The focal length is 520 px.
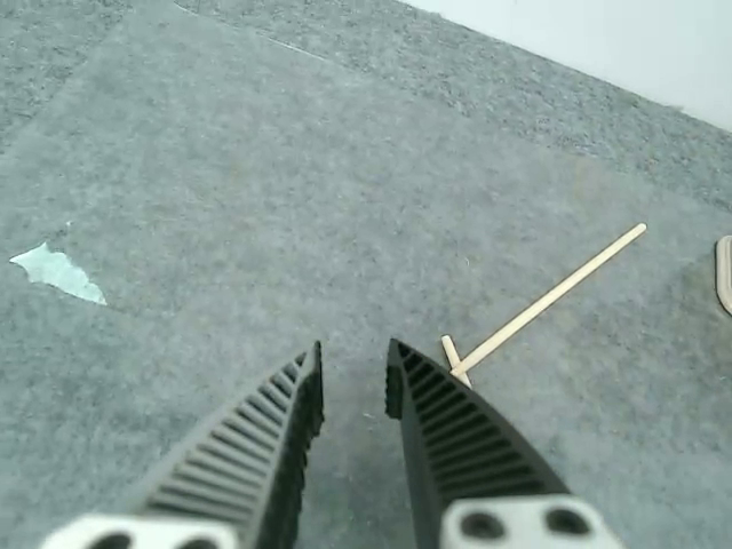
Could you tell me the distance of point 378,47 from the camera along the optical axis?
0.306 metres

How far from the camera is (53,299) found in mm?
184

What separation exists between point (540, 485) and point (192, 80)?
229 millimetres

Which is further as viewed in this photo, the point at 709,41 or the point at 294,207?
the point at 709,41

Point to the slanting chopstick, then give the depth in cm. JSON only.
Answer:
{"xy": [548, 300], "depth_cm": 24.6}

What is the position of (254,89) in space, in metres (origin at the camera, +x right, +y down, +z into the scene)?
(-0.049, -0.088, 0.252)

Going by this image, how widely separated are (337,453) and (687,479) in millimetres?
163

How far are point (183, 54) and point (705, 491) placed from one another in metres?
0.315

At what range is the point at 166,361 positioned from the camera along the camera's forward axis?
0.188m

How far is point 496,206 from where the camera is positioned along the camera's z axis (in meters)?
0.263

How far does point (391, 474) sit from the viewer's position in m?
0.194

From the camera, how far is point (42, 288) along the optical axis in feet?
0.605

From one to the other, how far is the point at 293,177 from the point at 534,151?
0.474 ft

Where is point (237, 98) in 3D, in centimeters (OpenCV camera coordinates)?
(-5.6, -8.2, 24.7)

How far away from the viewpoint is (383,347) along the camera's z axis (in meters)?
0.213

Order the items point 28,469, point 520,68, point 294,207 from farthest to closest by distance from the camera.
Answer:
1. point 520,68
2. point 294,207
3. point 28,469

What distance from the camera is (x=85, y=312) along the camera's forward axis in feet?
0.608

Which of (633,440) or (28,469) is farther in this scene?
(633,440)
